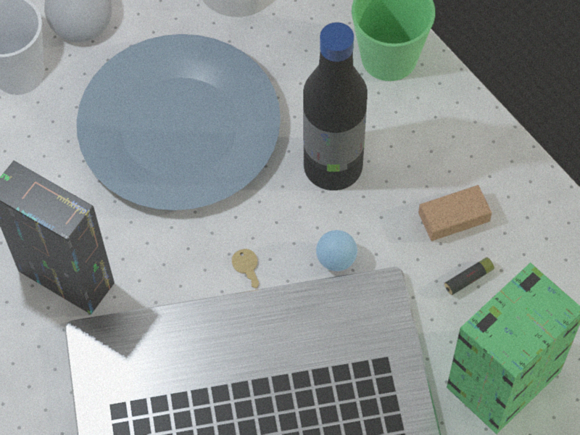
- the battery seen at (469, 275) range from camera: 1.5 metres
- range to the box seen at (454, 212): 1.5 metres
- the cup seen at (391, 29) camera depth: 1.6 metres
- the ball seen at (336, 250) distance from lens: 1.4 metres
